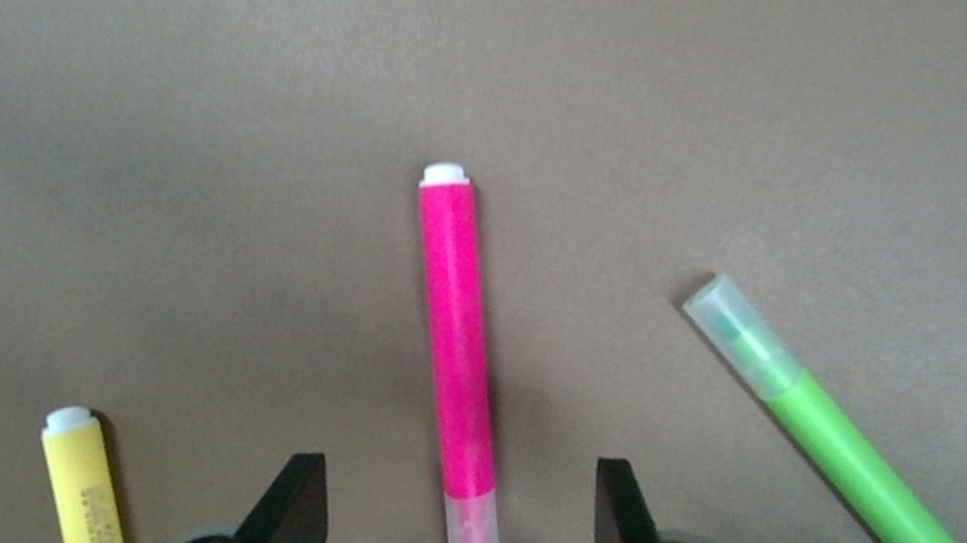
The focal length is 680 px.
From the camera's spot, on which side of the yellow pen near 85,487 should I tell someone to look for the green pen near 858,487, left or right?
Answer: Right
In image pixel coordinates, with x growing rightward, does the yellow pen near 85,487 have a larger x value than the green pen near 858,487?
Answer: No
